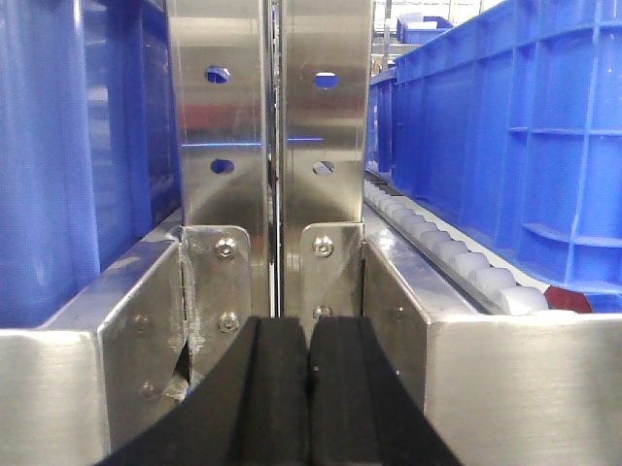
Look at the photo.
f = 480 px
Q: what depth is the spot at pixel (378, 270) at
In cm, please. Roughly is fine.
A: 26 centimeters
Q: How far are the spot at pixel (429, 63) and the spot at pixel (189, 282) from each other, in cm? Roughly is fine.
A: 30 centimeters
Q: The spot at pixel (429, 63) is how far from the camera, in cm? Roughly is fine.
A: 45 centimeters
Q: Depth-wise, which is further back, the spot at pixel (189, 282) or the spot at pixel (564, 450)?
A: the spot at pixel (189, 282)
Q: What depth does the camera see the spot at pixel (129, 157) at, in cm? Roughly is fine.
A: 31 centimeters
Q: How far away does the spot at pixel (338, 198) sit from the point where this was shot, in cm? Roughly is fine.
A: 28 centimeters
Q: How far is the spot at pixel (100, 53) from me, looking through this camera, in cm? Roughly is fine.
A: 25 centimeters
